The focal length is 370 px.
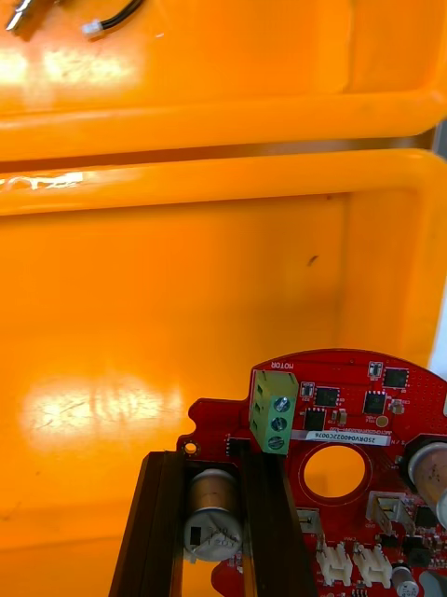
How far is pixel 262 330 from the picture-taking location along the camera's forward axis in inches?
9.21

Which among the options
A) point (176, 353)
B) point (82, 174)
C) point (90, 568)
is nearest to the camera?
point (82, 174)

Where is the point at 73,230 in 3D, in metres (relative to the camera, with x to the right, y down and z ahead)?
(-0.078, -0.032, 0.201)

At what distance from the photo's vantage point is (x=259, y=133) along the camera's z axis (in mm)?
130

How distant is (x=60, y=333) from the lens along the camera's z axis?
0.729ft

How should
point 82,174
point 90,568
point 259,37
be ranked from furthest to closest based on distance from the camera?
point 90,568
point 259,37
point 82,174

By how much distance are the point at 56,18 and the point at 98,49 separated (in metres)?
0.02

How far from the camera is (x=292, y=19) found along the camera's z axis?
0.17m

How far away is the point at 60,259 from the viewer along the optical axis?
20.6 centimetres

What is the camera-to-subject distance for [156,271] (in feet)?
0.70

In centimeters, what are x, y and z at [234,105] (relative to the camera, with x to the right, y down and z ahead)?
(0.7, -6.4, 12.7)

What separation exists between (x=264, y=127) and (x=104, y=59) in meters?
0.10

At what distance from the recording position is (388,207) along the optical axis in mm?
171

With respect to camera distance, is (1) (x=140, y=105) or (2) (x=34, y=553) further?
(2) (x=34, y=553)

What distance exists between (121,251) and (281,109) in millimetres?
117

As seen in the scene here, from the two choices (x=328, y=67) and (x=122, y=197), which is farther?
(x=328, y=67)

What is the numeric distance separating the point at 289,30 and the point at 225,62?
3.4 centimetres

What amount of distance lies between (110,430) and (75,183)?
18.2cm

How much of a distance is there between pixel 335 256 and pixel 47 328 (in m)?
0.18

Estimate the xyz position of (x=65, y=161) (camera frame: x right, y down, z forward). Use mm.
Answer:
(-53, -46, 131)

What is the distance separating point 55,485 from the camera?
0.27 metres

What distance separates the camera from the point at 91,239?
20.3cm
